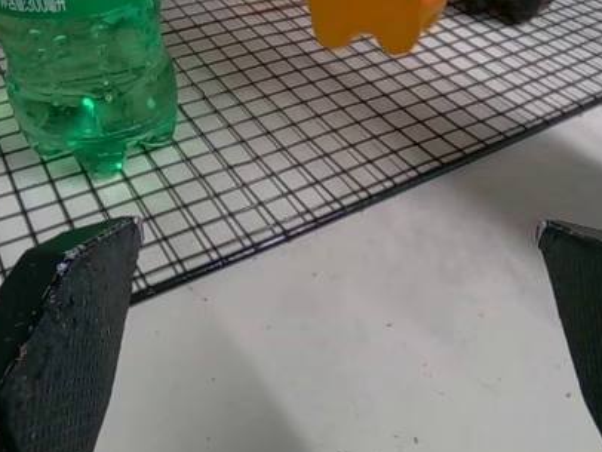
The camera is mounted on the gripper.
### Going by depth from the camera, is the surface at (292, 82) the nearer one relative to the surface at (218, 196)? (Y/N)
N

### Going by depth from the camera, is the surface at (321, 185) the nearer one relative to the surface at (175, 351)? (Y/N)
N

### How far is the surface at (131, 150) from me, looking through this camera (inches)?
Depth: 9in.

